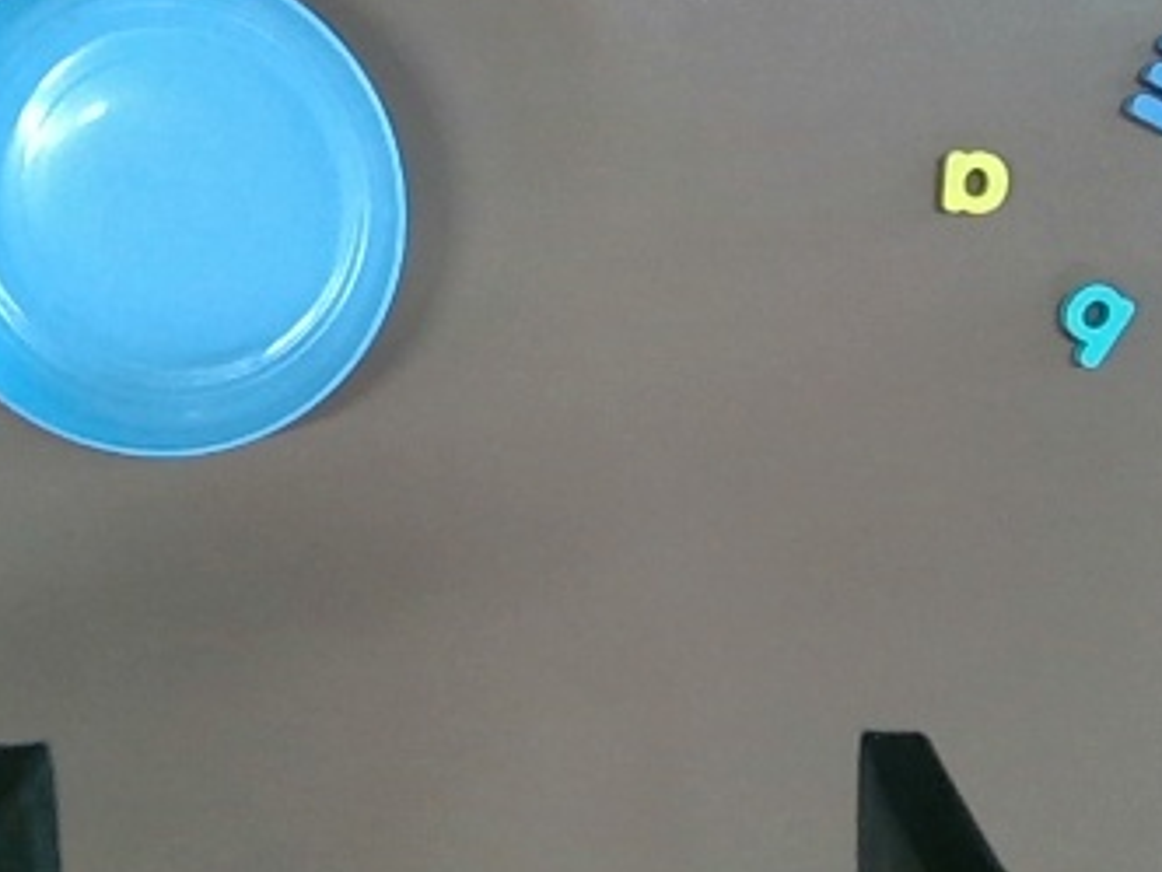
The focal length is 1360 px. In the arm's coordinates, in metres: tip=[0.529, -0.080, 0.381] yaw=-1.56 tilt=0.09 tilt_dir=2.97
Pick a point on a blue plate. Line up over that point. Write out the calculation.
Blue plate: at (145, 180)
Where the gripper would land: (540, 235)
Gap right in the image ≈ -0.157 m
Gap up in the image ≈ 0.027 m
Image right, in the arm's axes = (cos(yaw), sin(yaw)) = (cos(-1.56), sin(-1.56)) = (0.011, -1.000)
Image up, in the arm's axes = (-sin(yaw), cos(yaw)) = (1.000, 0.011)
Move = gap right × image right + gap up × image up = -0.157 × (0.011, -1.000) + 0.027 × (1.000, 0.011) = (0.025, 0.157) m
Goal = tip + move = (0.529, -0.080) + (0.025, 0.157) = (0.554, 0.077) m
Distance to move = √(0.025² + 0.157²) = 0.159 m
Already lined up (within 0.02 m)? 0.159 ≥ 0.02, so no
